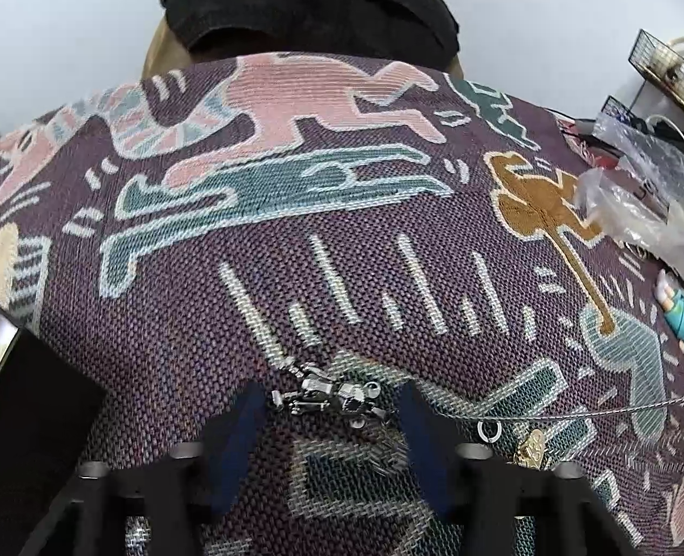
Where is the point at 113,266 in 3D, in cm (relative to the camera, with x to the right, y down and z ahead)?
(-12.0, -0.8, 14.5)

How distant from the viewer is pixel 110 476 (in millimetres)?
55

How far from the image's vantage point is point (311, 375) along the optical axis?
0.430ft

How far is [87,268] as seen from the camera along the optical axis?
5.60 inches

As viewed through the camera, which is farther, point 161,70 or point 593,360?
point 161,70

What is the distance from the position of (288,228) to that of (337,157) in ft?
0.257

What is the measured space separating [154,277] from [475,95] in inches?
14.79

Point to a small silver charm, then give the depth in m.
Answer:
[328, 400], 0.123 m

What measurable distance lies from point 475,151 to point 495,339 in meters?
0.188

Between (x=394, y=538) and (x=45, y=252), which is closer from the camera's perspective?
(x=394, y=538)

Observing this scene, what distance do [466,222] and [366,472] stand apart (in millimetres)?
162

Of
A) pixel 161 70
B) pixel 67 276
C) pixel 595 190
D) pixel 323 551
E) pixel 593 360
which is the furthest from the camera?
pixel 161 70

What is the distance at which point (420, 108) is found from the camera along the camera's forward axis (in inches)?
11.68

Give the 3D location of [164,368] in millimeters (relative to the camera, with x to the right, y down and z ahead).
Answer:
(-74, 37, 121)

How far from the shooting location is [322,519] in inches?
3.85

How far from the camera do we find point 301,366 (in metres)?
0.132

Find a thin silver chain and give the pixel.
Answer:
(595, 413)

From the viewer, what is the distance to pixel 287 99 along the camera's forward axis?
25.9 cm

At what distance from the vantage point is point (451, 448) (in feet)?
0.252
